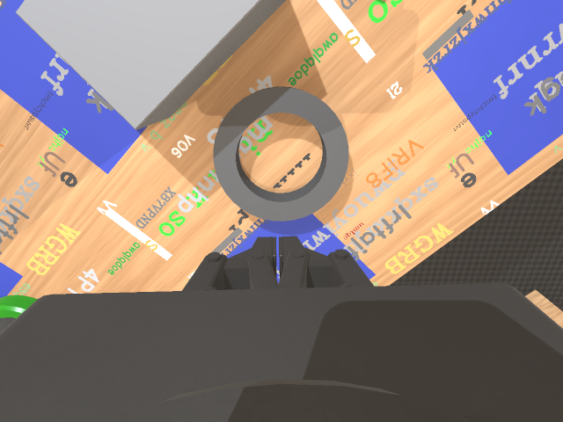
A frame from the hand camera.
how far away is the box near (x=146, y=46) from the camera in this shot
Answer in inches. 7.2 inches
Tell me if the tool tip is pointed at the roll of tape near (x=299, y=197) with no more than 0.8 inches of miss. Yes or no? No
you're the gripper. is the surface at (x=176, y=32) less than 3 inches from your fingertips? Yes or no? No
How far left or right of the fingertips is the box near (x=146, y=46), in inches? 3.0 inches left
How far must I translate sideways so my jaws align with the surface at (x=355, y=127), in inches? 2.8 inches right
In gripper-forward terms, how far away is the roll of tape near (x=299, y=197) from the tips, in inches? 5.7 inches
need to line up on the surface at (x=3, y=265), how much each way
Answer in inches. 11.1 inches left, 4.4 inches down
